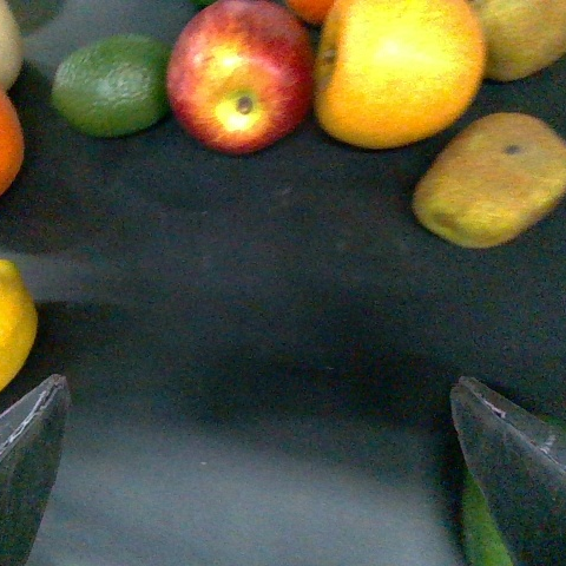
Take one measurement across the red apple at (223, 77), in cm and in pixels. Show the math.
Actual size ≈ 7.6 cm
Opposite edges: (166, 77), (311, 77)
Size in pixels = 311 − 166 = 145 px
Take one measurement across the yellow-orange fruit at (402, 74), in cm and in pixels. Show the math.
Actual size ≈ 7.8 cm
Opposite edges: (316, 74), (482, 74)
Size in pixels = 482 − 316 = 166 px
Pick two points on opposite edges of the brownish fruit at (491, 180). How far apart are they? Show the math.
Actual size ≈ 5.2 cm
Opposite edges: (450, 143), (535, 221)
Size in pixels = √((535 − 450)² + (221 − 143)²) = 115 px
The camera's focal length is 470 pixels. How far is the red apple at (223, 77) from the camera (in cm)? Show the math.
Depth = focal length × actual size / size in pixels = 470 × 7.6 / 145 = 24.6 cm
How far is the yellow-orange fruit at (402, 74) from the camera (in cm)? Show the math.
Depth = focal length × actual size / size in pixels = 470 × 7.8 / 166 = 22.1 cm
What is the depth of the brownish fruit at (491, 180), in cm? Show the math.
Depth = focal length × actual size / size in pixels = 470 × 5.2 / 115 = 21.3 cm
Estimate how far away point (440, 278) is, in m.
0.232
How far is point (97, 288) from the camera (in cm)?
26.4
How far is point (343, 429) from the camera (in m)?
0.213
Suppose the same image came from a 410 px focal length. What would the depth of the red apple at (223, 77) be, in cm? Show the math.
Depth = focal length × actual size / size in pixels = 410 × 7.6 / 145 = 21.5 cm
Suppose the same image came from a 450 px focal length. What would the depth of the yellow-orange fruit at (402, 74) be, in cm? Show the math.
Depth = focal length × actual size / size in pixels = 450 × 7.8 / 166 = 21.1 cm
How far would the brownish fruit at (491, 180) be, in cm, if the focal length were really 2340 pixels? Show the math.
Depth = focal length × actual size / size in pixels = 2340 × 5.2 / 115 = 105.8 cm
